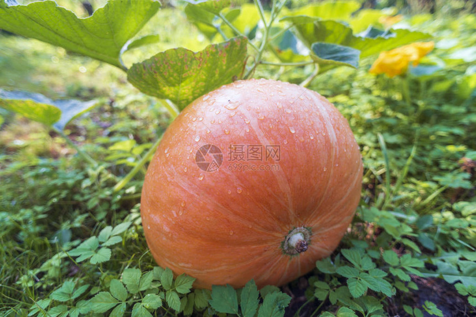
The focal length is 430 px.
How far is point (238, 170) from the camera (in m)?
0.561
